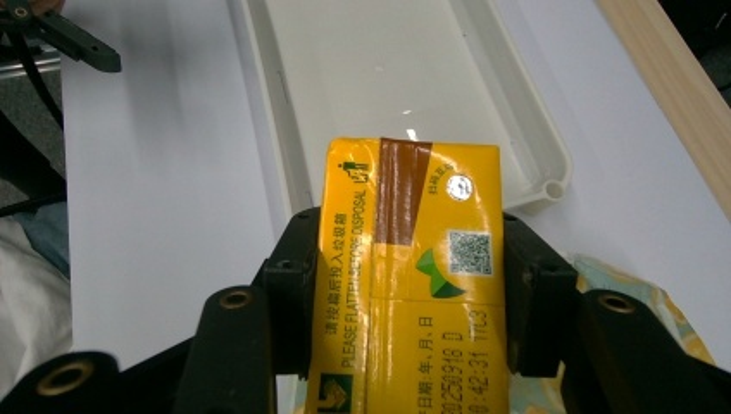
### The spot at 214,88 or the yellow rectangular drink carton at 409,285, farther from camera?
The spot at 214,88

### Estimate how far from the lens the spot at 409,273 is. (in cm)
About 8.1 centimeters

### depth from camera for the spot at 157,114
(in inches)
About 12.2 inches

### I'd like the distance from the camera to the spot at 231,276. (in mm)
About 268 millimeters

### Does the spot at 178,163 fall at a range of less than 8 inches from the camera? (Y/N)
N

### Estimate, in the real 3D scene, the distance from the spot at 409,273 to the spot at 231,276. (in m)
About 0.218 meters

